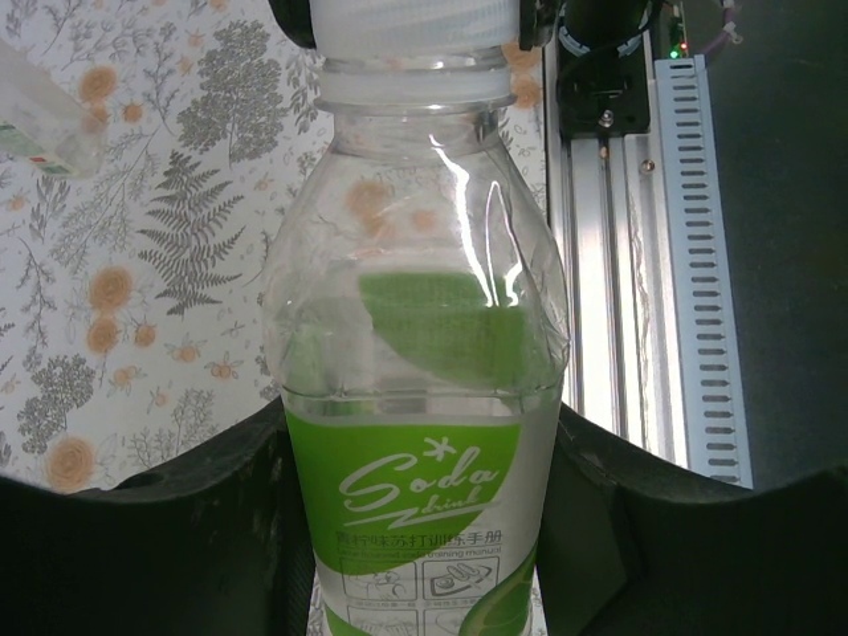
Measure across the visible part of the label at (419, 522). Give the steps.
Actual size ≈ 4.5 cm
Edge pixels: (310, 526), (539, 519)
Apparent size = √((539 - 310)² + (526 - 519)²) = 229 px
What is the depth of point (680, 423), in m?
0.365
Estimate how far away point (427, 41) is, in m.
0.070
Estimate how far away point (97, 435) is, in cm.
41.7
